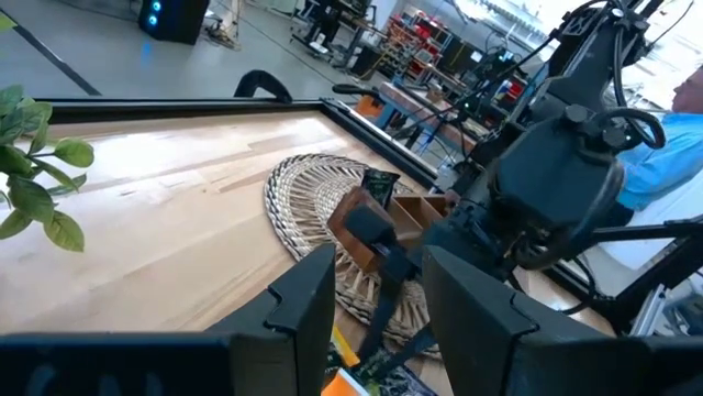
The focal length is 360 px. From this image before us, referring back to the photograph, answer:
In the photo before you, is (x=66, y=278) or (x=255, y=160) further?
(x=255, y=160)

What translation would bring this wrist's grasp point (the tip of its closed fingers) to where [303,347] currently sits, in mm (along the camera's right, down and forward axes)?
(-19, 7, -46)

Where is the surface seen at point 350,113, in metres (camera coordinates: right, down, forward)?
(-0.008, -0.206, 0.842)

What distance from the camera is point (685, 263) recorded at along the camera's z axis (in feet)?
1.893

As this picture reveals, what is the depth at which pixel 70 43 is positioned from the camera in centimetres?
232.0

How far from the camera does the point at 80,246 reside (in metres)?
0.209

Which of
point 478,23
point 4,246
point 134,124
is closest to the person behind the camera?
point 4,246

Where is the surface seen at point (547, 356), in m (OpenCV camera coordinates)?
(0.028, 0.023, 0.052)

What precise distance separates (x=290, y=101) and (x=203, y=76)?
8.871 feet

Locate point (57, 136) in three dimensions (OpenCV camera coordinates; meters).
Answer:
(-0.272, -0.059, 0.322)

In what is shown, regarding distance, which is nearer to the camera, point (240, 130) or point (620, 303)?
point (240, 130)

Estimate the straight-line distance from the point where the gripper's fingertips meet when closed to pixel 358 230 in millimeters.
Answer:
211

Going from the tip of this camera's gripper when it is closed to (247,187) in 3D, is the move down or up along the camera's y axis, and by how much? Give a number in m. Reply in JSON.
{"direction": "up", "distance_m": 0.035}

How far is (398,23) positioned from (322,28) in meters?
1.020

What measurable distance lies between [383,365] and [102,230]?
9.62 inches

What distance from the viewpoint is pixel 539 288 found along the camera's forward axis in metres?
0.608

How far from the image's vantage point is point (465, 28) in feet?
13.184

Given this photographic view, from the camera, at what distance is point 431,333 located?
0.925 ft

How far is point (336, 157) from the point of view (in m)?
0.616

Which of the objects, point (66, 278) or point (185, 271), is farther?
point (185, 271)

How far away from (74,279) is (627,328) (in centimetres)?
78.3

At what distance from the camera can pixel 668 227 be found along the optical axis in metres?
0.590

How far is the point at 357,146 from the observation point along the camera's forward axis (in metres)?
0.739

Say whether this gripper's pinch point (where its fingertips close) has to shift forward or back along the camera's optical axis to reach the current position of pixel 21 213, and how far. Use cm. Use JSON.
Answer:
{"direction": "forward", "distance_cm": 7.4}

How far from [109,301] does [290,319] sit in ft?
0.733

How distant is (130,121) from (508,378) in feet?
1.498

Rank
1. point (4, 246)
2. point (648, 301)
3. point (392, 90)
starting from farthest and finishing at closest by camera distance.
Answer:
point (392, 90), point (648, 301), point (4, 246)
